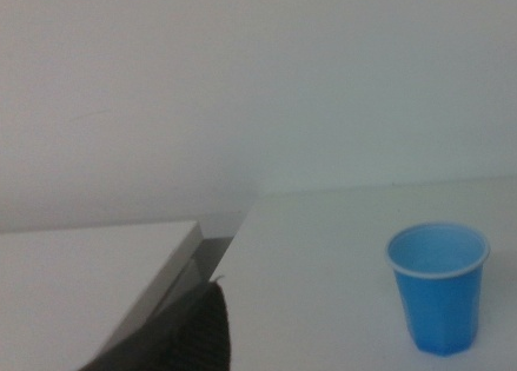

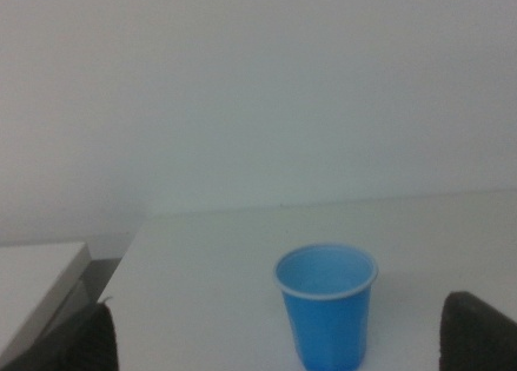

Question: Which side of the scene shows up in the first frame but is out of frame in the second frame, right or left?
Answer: left

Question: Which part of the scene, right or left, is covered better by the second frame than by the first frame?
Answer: right

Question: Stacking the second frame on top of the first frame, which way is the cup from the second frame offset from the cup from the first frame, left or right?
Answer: left

